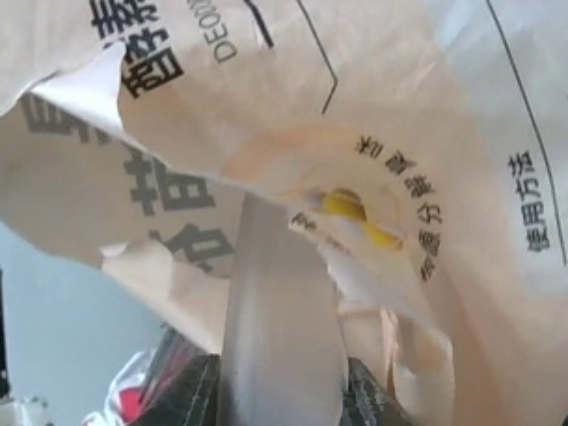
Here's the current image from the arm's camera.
Query: Could you figure out which of point (500, 142) and point (95, 376) is farther away?
Result: Point (95, 376)
Query: Assess if point (313, 276) is at a larger distance from the camera than point (73, 346). True or false?
Result: False
Query: From where this photo was taken, how far away is point (425, 66)?
Result: 4.6 inches
